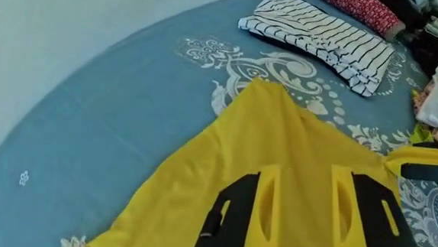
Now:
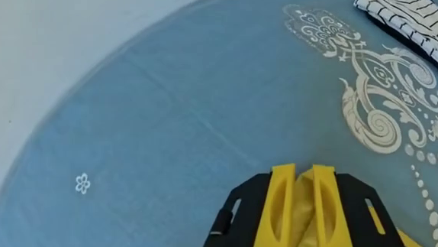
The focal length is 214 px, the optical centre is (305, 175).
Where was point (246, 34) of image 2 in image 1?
[143, 63]
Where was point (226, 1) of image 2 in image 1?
[133, 41]
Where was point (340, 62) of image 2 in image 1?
[215, 69]
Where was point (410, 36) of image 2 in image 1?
[284, 39]
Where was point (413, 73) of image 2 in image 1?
[290, 68]
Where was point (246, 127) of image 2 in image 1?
[132, 125]
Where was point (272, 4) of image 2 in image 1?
[167, 39]
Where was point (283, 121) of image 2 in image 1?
[160, 117]
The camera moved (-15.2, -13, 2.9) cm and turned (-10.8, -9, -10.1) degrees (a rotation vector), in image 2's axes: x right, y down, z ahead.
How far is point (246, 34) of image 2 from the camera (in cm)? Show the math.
In image 1: (143, 63)
Lens distortion: too large to triangulate
Estimated depth ≈ 32.8 cm
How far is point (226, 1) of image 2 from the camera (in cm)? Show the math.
In image 1: (133, 41)
Lens distortion: too large to triangulate
Estimated depth ≈ 33.7 cm
